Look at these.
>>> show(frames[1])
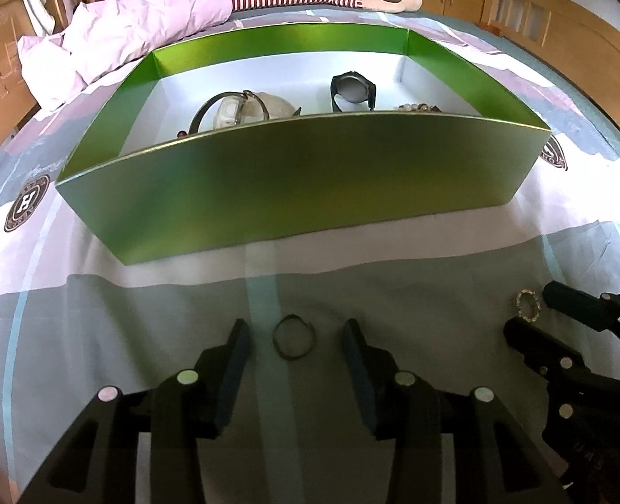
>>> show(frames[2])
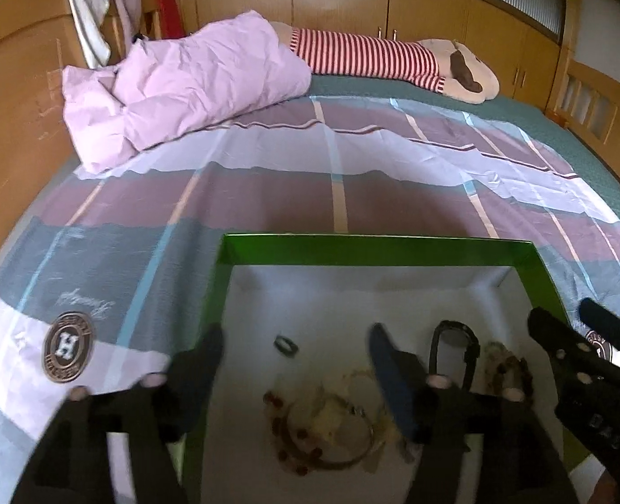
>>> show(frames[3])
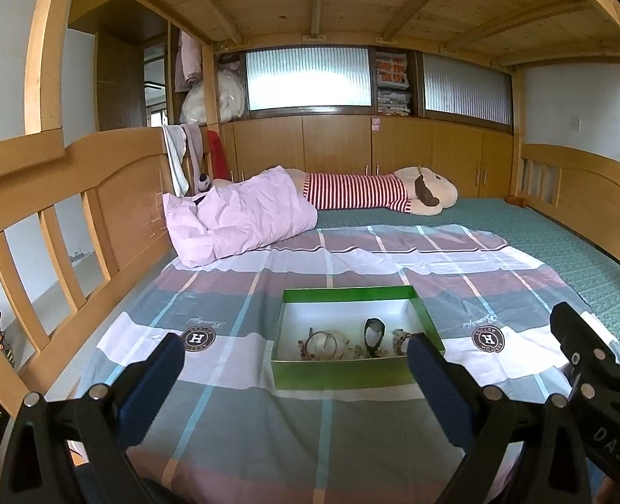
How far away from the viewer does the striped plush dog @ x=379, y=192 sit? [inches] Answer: 51.2 inches
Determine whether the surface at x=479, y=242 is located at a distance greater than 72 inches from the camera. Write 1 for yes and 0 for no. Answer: 0
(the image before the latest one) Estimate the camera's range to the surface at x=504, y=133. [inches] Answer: 21.1 inches
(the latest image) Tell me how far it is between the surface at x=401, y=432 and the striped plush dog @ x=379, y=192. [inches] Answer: 45.1 inches
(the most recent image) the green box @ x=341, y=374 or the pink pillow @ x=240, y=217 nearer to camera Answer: The green box
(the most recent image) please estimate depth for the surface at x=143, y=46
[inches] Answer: 74.1 inches
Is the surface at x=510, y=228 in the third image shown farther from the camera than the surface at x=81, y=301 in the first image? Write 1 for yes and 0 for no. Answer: 1
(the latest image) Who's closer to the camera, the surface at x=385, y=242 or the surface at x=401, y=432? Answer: The surface at x=401, y=432
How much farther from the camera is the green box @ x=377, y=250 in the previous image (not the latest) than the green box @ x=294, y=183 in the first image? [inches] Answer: 3.3 inches
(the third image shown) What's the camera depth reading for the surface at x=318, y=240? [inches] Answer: 38.1 inches
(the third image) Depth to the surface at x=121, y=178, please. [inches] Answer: 23.3 inches
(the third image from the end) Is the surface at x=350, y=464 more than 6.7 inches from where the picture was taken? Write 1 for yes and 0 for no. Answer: 0
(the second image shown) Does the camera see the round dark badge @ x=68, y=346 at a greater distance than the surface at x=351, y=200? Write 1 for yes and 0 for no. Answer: 0
